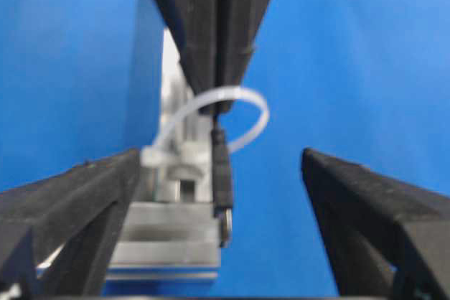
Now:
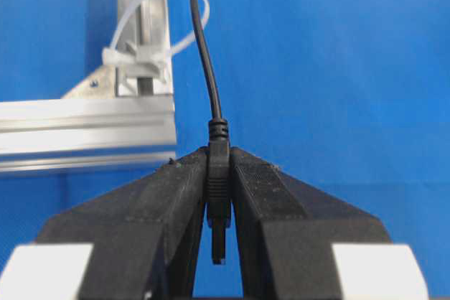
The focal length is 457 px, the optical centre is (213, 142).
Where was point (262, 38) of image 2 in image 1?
[318, 130]
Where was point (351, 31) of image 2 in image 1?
[418, 127]
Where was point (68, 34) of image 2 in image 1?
[107, 114]
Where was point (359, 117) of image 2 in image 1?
hidden
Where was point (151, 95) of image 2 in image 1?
[193, 202]
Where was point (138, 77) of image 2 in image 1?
[181, 180]
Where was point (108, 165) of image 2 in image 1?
[138, 279]
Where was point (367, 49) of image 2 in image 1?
[435, 149]
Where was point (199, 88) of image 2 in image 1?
[246, 186]
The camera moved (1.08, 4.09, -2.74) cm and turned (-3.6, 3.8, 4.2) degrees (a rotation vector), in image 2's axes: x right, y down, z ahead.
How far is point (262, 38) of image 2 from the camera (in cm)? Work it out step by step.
In image 1: (318, 130)
Lens distortion: small
Without the rotation = (318, 130) rotated by (3.6, -3.8, -4.2) degrees = (285, 95)
Parallax in y = 95 - 38 = 57 px
Pixels from centre = 95 - 142 = -47 px
Depth = (focal length · move down - pixels from centre · move ahead) / parallax = (457 · 4.09 - (-47) · (-2.74)) / 57 = (1869.13 - 128.78) / 57 = 1740.35 / 57 = 30.5 cm
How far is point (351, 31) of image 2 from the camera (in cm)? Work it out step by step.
In image 1: (418, 127)
Lens distortion: small
Without the rotation = (418, 127) rotated by (3.6, -3.8, -4.2) degrees = (381, 85)
Parallax in y = 85 - 31 = 54 px
Pixels from centre = 85 - 142 = -57 px
Depth = (focal length · move down - pixels from centre · move ahead) / parallax = (457 · 4.09 - (-57) · (-2.74)) / 54 = (1869.13 - 156.18) / 54 = 1712.95 / 54 = 31.7 cm
